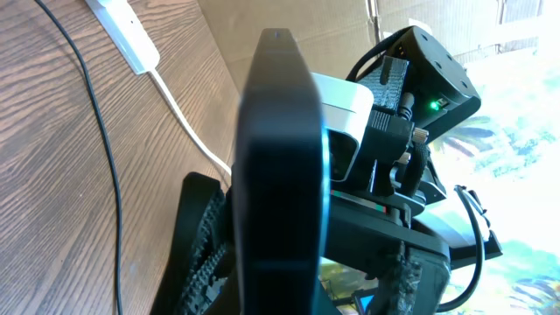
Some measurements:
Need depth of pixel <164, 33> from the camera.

56.6 centimeters.

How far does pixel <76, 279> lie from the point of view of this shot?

30.1 centimeters.

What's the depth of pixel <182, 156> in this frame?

53.7 centimeters.

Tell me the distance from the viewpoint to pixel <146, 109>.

46.7 centimeters.

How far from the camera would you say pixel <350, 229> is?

14.5 centimeters.

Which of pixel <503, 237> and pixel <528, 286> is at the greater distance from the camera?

Pixel <528, 286>.

